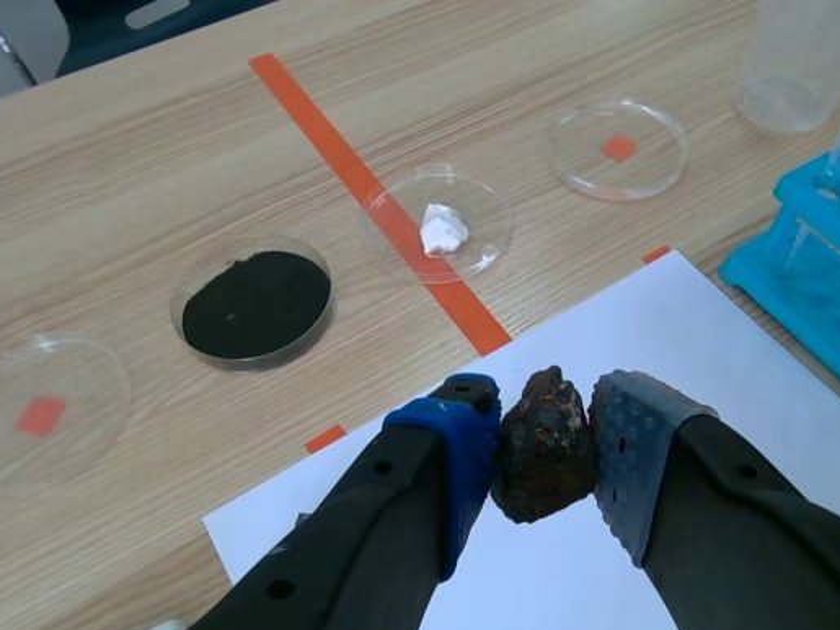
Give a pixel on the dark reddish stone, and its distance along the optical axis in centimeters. 547,444, 13.2 cm
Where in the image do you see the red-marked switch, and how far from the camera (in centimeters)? Not in this picture.
